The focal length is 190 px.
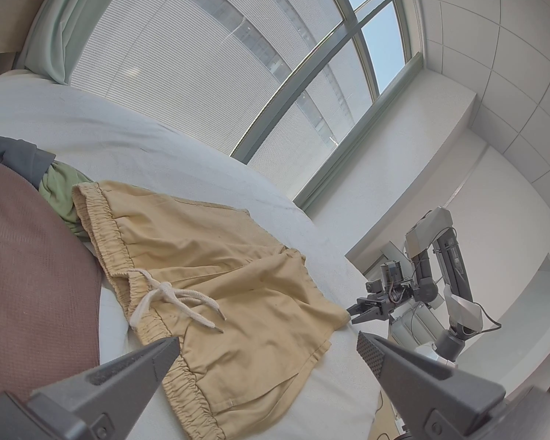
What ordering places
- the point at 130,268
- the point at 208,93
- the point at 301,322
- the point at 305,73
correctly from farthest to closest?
the point at 305,73
the point at 208,93
the point at 301,322
the point at 130,268

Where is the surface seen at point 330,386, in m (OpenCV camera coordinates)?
(0.096, 0.269, 0.237)

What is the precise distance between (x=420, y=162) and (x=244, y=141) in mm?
1833

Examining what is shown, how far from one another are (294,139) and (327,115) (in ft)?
1.482

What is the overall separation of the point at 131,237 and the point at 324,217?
7.163 ft

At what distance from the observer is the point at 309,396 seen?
0.199 metres

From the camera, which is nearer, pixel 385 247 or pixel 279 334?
pixel 279 334

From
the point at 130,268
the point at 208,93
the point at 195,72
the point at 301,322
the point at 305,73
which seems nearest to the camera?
the point at 130,268

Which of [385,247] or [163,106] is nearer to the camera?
[163,106]

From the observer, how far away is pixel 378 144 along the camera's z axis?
1.993m

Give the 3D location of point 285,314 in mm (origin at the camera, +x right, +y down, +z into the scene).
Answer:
(20, 168, 313)

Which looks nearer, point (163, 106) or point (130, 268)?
point (130, 268)

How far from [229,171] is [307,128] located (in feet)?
3.755

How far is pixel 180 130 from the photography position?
116.5 cm

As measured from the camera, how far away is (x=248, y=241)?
44.2cm

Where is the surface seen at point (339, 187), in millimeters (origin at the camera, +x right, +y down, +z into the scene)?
(755, -384, 2181)

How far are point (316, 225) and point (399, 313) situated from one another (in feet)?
5.654

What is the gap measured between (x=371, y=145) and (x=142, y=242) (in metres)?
2.411

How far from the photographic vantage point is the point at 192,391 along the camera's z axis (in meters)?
0.117

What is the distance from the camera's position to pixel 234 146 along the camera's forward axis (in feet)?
5.027

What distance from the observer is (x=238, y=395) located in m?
0.138

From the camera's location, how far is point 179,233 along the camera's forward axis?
27.6 cm

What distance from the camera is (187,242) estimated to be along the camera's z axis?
23.5cm
